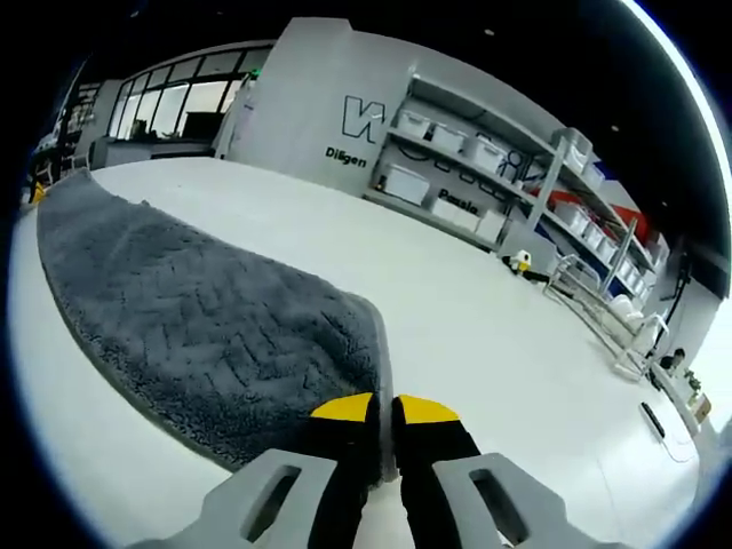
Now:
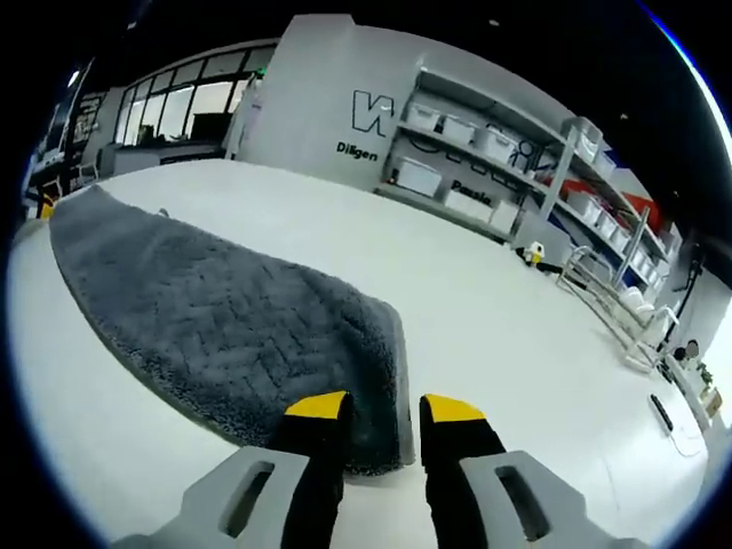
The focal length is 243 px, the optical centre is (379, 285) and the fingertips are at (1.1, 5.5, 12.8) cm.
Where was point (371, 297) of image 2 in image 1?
[351, 295]
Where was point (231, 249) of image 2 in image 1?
[207, 242]
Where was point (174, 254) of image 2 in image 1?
[149, 243]
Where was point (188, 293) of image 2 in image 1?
[157, 284]
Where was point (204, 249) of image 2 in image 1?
[178, 240]
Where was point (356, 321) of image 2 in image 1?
[333, 320]
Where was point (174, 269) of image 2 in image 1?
[146, 258]
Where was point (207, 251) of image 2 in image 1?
[181, 241]
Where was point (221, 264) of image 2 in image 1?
[194, 256]
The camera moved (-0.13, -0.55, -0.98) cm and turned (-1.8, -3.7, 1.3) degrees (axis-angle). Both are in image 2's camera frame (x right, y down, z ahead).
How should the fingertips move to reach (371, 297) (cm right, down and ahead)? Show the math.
Match in image 1: (351, 295)
Lens distortion: small
Without the rotation = (351, 295) rotated by (1.8, 3.7, -1.3) degrees = (367, 288)
Shift in y = 288 - 297 = -9 px, too small to triangulate
Depth ≈ 19.3 cm
Right of the camera = (x - centre x) * depth / focal length = (371 - 379) * 19.3 / 243 = -0.6 cm
Down from the camera = (y - centre y) * depth / focal length = (297 - 285) * 19.3 / 243 = 1.0 cm
From the fingertips = (right, down, depth) - fingertips = (-0.6, 1.0, 19.3) - (1.1, 5.5, 12.8) = (-1.7, -4.5, 6.5) cm
Is that point where the fingertips would close? no
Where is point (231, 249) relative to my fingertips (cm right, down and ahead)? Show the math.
Match in image 1: (207, 242)
Lens distortion: too large to triangulate
Depth ≈ 21.2 cm
Right of the camera ≈ -15.1 cm
Down from the camera ≈ -3.6 cm
From the fingertips = (right, down, depth) - fingertips = (-15.1, -3.6, 21.2) - (1.1, 5.5, 12.8) = (-16.2, -9.1, 8.4) cm
Is that point where the fingertips would close? no
